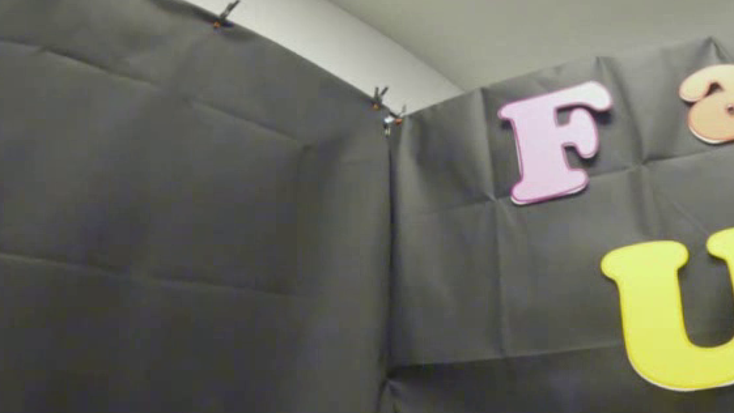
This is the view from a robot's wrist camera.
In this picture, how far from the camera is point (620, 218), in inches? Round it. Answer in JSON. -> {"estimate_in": 29}
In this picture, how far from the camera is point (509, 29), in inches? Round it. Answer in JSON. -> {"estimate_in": 100}
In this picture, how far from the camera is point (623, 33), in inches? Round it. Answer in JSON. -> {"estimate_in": 88}
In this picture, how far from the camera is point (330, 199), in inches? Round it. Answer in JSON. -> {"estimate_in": 42}
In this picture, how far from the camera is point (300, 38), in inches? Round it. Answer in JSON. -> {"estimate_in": 87}
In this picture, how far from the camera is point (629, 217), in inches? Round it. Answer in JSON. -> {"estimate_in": 29}
